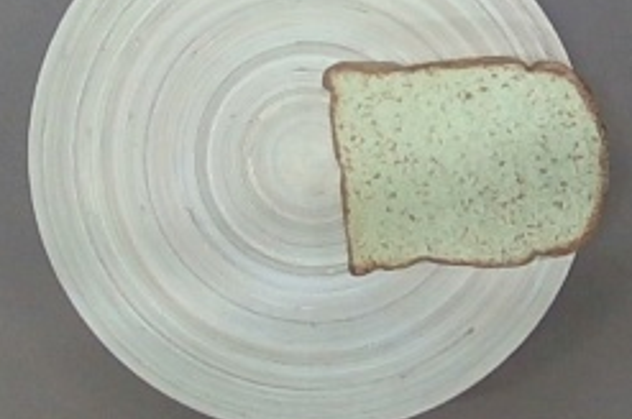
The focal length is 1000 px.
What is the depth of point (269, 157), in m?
0.553
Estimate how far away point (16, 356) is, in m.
0.585
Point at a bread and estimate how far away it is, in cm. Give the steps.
Pixel: (474, 157)
Edges: (341, 169), (604, 152)
Size in the image = √((604 − 341)² + (169 − 152)²) = 264 px
True size ≈ 13.8 cm
Depth = focal length × true size / size in the image = 1000 × 13.8 / 264 = 52.3 cm
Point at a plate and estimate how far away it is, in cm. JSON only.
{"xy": [185, 175], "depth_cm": 55.3}
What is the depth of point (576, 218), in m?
0.500
